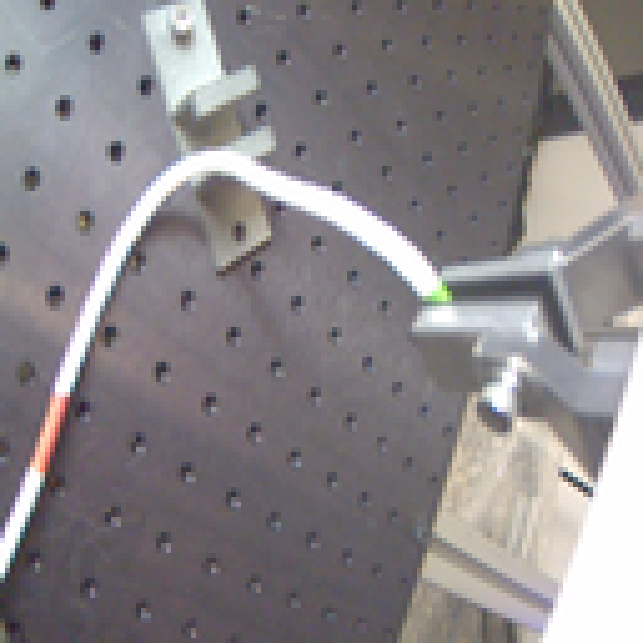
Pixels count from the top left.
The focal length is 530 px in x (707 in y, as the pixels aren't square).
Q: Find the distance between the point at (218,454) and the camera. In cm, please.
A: roughly 22 centimeters
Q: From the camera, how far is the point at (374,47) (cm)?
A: roughly 28 centimeters
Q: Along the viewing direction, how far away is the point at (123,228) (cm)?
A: roughly 19 centimeters
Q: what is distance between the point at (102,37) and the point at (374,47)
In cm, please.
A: roughly 15 centimeters
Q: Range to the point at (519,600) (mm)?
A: roughly 420 millimeters
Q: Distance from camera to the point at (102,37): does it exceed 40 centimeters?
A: no
